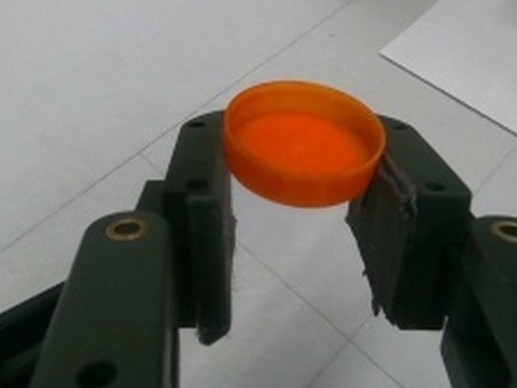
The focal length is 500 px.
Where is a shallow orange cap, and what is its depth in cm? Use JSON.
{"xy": [303, 142], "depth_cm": 9.0}
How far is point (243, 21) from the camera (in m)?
0.209
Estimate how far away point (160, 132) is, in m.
0.177
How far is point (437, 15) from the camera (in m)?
0.214
